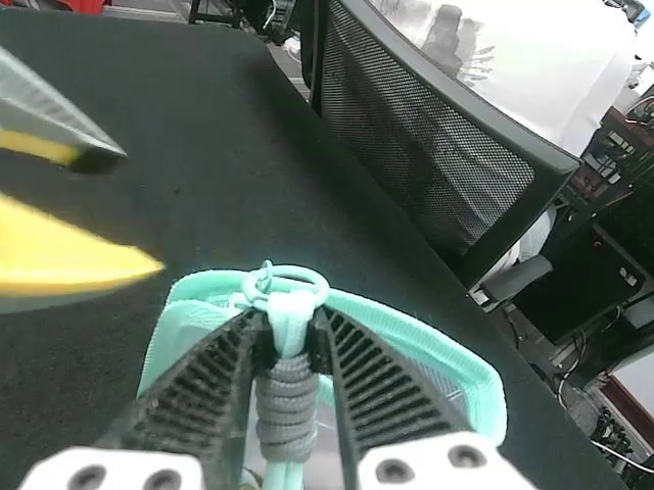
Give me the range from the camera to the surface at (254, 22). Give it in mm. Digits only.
2060
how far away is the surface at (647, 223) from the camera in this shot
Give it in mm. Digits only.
1042
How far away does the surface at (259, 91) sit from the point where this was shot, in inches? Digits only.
24.7
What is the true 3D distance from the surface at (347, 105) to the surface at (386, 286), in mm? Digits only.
346
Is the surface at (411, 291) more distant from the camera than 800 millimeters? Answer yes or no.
No
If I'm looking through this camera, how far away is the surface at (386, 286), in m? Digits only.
0.487
